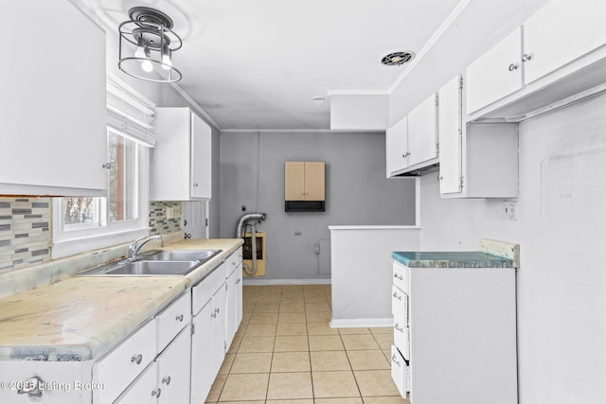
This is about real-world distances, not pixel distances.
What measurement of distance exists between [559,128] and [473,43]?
2.64 feet

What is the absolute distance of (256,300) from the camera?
14.1ft

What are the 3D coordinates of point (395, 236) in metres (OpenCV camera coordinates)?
(0.94, 0.35, 3.27)

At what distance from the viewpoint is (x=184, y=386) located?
5.23 ft

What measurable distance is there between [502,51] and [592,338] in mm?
1222

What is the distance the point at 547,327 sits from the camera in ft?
4.95

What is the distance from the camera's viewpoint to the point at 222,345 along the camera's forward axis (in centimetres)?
234

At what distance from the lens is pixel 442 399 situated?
5.82 ft

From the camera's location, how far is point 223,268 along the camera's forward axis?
2.47m

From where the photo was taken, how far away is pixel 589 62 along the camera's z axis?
98 cm

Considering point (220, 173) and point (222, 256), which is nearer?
point (222, 256)

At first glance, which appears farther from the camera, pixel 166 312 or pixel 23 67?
pixel 166 312

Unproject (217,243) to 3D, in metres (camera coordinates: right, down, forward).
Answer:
(-0.80, 0.39, 3.01)

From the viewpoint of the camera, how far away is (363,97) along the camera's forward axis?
3.50 m

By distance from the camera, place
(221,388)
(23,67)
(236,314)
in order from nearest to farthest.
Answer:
1. (23,67)
2. (221,388)
3. (236,314)

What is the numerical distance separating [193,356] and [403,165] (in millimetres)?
2102

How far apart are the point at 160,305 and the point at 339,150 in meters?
4.25

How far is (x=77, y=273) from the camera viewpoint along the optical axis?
67.9 inches

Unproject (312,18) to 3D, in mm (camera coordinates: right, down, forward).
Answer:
(66, -1210, 2119)

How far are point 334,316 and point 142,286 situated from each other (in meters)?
2.28

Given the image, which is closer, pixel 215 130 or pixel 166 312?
pixel 166 312

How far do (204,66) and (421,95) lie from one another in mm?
1889

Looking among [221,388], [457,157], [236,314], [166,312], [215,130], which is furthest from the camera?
[215,130]
